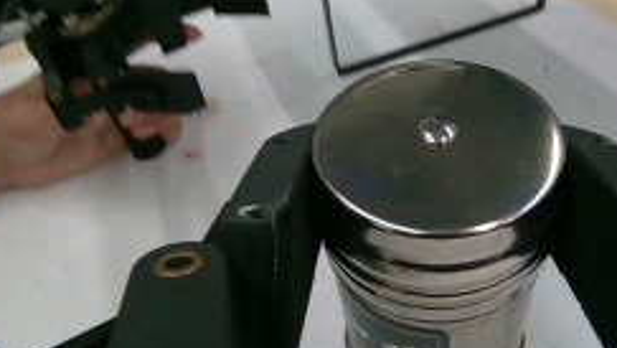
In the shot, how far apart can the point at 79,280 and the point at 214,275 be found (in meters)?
0.300

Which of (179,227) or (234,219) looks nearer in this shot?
(234,219)

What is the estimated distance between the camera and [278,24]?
52.0cm

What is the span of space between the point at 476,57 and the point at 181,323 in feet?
1.369

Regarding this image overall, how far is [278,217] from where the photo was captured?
0.240ft

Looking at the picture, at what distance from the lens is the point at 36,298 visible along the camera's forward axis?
0.335 meters

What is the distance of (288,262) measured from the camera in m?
0.077

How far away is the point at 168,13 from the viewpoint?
359 mm

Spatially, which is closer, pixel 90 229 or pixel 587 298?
pixel 587 298

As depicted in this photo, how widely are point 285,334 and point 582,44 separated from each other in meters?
0.433

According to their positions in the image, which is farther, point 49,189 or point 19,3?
point 49,189

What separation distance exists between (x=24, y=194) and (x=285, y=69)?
208 millimetres

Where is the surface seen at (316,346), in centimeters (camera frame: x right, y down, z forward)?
(0.5, 8.4, 27.9)

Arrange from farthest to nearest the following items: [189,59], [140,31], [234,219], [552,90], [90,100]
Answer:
[189,59]
[552,90]
[140,31]
[90,100]
[234,219]

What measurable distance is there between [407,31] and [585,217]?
0.422 m

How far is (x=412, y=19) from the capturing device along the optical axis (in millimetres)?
492

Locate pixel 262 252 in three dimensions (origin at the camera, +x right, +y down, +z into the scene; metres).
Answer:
(-0.005, 0.010, 0.073)

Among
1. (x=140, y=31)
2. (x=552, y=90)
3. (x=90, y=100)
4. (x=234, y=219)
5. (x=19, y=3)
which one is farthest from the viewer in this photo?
(x=552, y=90)

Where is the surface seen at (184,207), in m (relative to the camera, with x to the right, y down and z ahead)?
(-0.077, 0.020, 0.367)

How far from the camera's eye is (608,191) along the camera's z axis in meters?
0.072

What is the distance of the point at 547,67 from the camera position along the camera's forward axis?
40.9 centimetres

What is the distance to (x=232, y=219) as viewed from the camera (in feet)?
0.238
